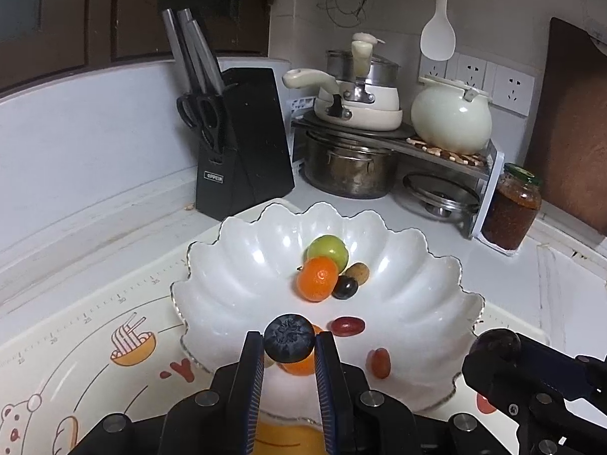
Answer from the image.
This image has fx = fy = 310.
Planning a pinch grasp: is the dark round fruit at <290, 334> narrower than the 1.5 inches finger gap?
(A) Yes
(B) No

A

Between the black knife block and the dark round fruit at <290, 334>, which is nearer the lens?
(A) the black knife block
(B) the dark round fruit

B

